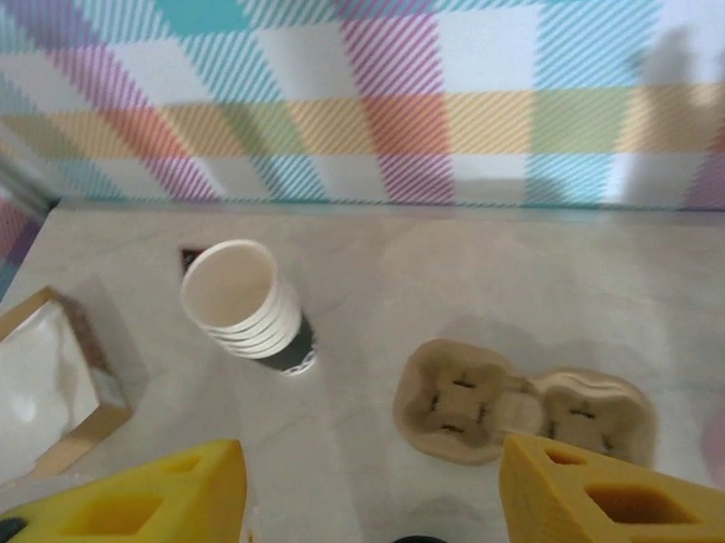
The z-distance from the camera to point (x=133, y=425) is 0.580m.
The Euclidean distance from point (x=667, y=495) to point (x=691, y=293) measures 0.537m.
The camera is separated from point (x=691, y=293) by 0.509m.
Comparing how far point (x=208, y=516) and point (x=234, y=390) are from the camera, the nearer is point (x=208, y=516).
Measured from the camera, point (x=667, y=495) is 0.066m away.
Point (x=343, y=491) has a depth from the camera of 0.491m.
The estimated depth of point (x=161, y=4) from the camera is 0.466m.
